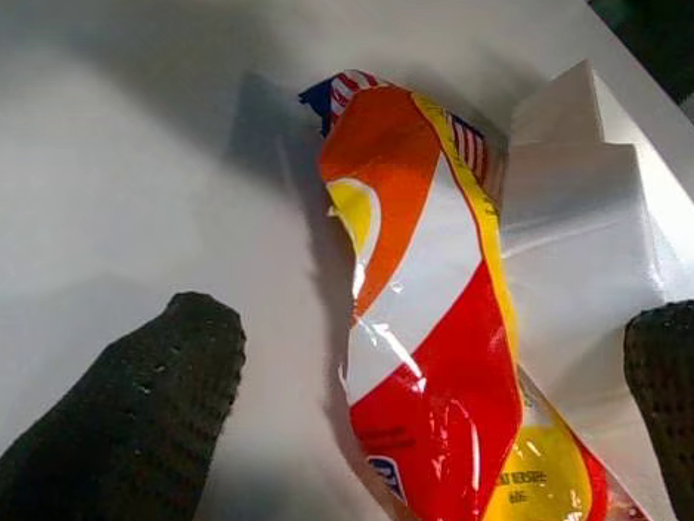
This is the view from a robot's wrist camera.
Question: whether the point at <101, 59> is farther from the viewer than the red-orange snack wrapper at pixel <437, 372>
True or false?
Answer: true

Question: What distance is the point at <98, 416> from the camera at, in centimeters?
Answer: approximately 6.6 centimeters

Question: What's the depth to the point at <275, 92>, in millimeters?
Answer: approximately 162 millimeters

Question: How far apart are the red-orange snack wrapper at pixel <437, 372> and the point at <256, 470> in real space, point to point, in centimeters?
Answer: approximately 3.4 centimeters

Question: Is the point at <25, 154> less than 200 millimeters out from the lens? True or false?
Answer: true

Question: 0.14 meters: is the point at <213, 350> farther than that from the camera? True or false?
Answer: false

